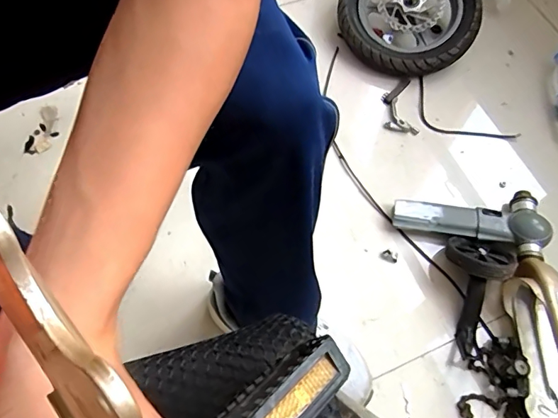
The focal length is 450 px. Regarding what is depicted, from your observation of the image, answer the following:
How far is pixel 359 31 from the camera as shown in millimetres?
907

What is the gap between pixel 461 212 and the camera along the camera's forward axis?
78.7cm

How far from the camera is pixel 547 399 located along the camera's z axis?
677 mm

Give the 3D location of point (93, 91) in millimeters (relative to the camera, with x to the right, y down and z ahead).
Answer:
(-90, -58, 222)

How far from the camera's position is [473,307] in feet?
2.418

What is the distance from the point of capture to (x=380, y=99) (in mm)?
894

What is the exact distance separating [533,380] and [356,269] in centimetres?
31.0

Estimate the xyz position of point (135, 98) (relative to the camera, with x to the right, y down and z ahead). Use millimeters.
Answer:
(-67, -52, 213)

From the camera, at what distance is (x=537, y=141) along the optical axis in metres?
0.892

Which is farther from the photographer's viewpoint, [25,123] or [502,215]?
[25,123]

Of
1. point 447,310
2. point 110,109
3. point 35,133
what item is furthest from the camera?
point 35,133

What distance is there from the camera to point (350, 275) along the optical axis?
0.778m

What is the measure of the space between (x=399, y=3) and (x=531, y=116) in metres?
0.351

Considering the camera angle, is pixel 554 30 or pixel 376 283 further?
pixel 554 30

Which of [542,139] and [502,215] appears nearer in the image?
[502,215]

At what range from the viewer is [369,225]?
80.0cm

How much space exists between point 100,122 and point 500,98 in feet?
3.020

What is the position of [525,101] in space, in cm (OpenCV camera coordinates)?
(50.5, -22.0, 90.4)

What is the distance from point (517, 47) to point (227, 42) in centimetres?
93.3

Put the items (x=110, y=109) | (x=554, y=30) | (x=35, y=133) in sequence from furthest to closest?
(x=554, y=30) → (x=35, y=133) → (x=110, y=109)

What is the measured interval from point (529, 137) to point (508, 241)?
28.5 cm

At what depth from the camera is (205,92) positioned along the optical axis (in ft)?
0.752

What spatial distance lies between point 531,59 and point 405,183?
1.385ft
